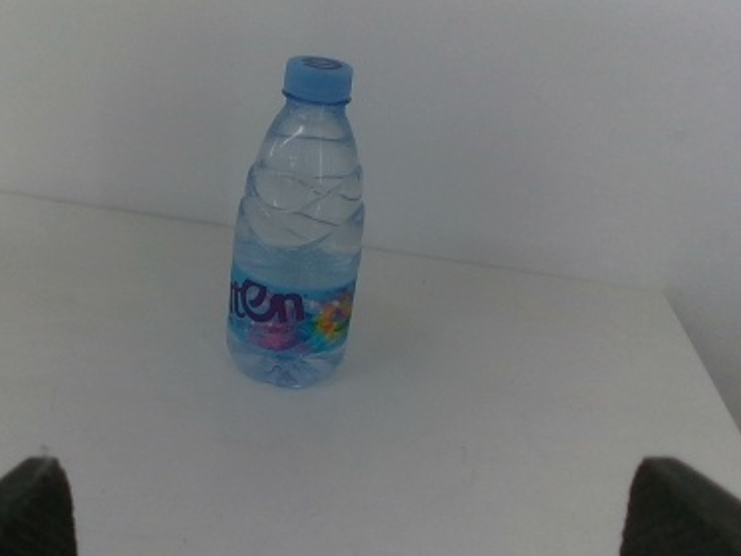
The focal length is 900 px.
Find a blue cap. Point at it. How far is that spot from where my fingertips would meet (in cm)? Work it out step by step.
Where the fingertips would meet: at (352, 524), depth ≈ 11.9 cm
Blue cap: at (316, 76), depth ≈ 39.9 cm
Ahead = object depth - fingertip depth = 39.9 - 11.9 = 28.0 cm
Right of the fingertips ≈ 0.0 cm
Down from the fingertips ≈ -12.4 cm
Straight-line distance = sqrt(ahead^2 + right^2 + down^2) = sqrt(28.0^2 + 0.0^2 + (-12.4)^2) = 30.6 cm
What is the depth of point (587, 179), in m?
0.616
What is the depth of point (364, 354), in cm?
51.9
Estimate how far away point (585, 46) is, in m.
0.576
